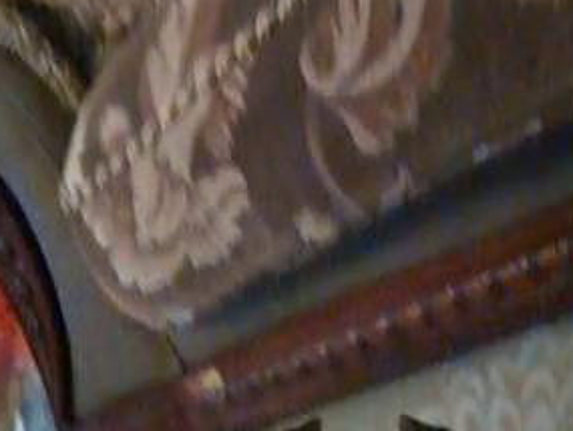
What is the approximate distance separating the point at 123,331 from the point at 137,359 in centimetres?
3.9

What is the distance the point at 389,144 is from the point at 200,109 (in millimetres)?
172

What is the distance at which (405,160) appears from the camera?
533mm

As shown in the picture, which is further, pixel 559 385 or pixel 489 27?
pixel 559 385

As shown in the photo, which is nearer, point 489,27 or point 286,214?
point 489,27

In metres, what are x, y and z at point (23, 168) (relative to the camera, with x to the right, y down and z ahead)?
(-0.303, -0.040, 0.769)

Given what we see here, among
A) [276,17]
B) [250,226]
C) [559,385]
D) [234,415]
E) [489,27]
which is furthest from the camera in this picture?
[234,415]

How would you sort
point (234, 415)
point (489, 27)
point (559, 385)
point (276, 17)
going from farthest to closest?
point (234, 415)
point (559, 385)
point (276, 17)
point (489, 27)

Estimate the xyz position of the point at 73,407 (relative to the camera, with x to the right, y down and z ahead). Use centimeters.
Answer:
(-30.4, 20.7, 94.4)

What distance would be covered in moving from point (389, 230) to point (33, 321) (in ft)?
1.587

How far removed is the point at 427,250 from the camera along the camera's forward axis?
2.231 ft

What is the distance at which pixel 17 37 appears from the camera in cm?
74.6

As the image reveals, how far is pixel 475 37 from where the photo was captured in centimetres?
47.9

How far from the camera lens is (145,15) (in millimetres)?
675

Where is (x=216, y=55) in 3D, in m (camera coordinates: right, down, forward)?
(-0.060, -0.103, 0.572)

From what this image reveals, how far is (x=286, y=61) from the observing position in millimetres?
543

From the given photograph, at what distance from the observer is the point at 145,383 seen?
2.886 feet

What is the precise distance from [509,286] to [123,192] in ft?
1.290

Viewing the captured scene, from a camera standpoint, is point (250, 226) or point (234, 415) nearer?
point (250, 226)

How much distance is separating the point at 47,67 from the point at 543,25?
1.800 feet

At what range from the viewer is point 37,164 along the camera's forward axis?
76.5 cm

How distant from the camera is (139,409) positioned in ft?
2.953

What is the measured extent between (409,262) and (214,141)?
0.778 feet
